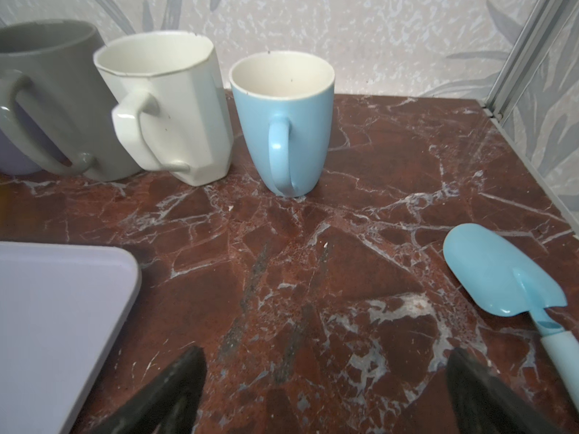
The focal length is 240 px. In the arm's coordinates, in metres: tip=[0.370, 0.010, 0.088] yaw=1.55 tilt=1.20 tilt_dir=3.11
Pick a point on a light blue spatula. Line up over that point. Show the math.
Light blue spatula: at (508, 285)
Going straight down, the gripper lands at: (316, 394)
Gap right in the image ≈ 0.144 m
Gap up in the image ≈ 0.061 m
Image right, in the arm's axes = (cos(yaw), sin(yaw)) = (cos(1.55), sin(1.55)) = (0.021, 1.000)
Image up, in the arm's axes = (-sin(yaw), cos(yaw)) = (-1.000, 0.021)
Move = gap right × image right + gap up × image up = 0.144 × (0.021, 1.000) + 0.061 × (-1.000, 0.021) = (-0.058, 0.145) m
Goal = tip + move = (0.370, 0.010) + (-0.058, 0.145) = (0.312, 0.155) m
Length of the move = √((-0.058)² + 0.145²) = 0.156 m
Lined up before moving (within 0.02 m)? 0.156 ≥ 0.02, so no
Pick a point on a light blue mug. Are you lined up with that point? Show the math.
Light blue mug: at (281, 83)
Going straight down, the gripper lands at: (316, 394)
Gap right in the image ≈ -0.036 m
Gap up in the image ≈ 0.217 m
Image right, in the arm's axes = (cos(yaw), sin(yaw)) = (cos(1.55), sin(1.55)) = (0.021, 1.000)
Image up, in the arm's axes = (-sin(yaw), cos(yaw)) = (-1.000, 0.021)
Move = gap right × image right + gap up × image up = -0.036 × (0.021, 1.000) + 0.217 × (-1.000, 0.021) = (-0.218, -0.031) m
Goal = tip + move = (0.370, 0.010) + (-0.218, -0.031) = (0.152, -0.021) m
Length of the move = √((-0.218)² + (-0.031)²) = 0.220 m
Lined up (within 0.02 m)? 0.220 ≥ 0.02, so no
